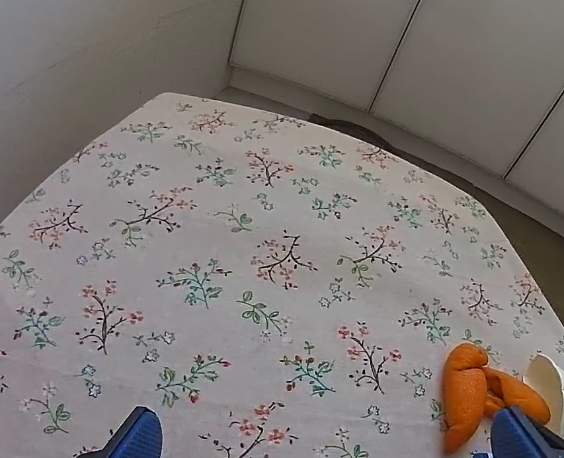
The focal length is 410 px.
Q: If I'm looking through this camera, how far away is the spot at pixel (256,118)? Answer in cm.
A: approximately 48.4 centimetres
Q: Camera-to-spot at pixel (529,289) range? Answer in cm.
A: approximately 40.9 centimetres
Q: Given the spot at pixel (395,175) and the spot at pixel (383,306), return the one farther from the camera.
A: the spot at pixel (395,175)
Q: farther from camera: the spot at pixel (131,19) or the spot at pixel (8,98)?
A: the spot at pixel (131,19)
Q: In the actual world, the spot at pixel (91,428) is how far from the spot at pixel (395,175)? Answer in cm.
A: approximately 40.6 centimetres
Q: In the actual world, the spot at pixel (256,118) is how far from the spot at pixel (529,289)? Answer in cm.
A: approximately 38.3 centimetres
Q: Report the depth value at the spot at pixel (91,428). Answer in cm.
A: approximately 21.3 centimetres
